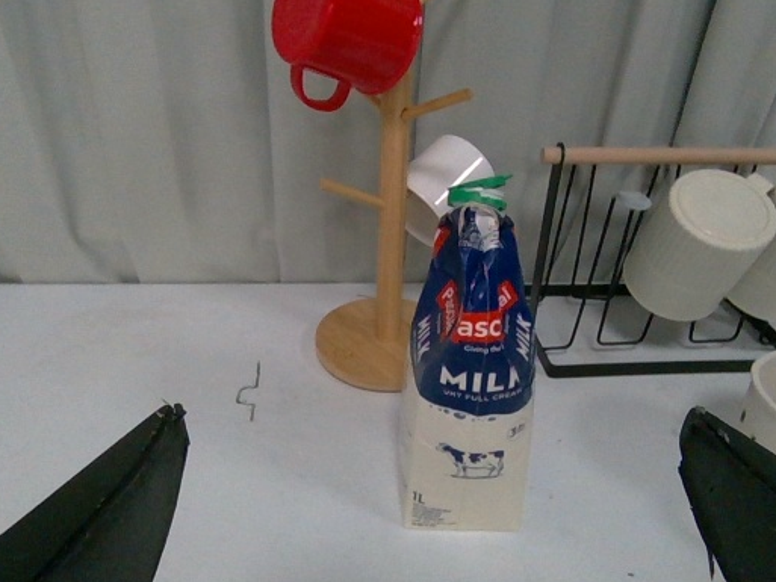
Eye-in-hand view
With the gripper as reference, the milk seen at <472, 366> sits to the right.
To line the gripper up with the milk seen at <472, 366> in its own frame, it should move 4.3 cm right and 11.6 cm down.
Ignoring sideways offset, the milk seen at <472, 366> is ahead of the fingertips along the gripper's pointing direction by 16.2 cm.
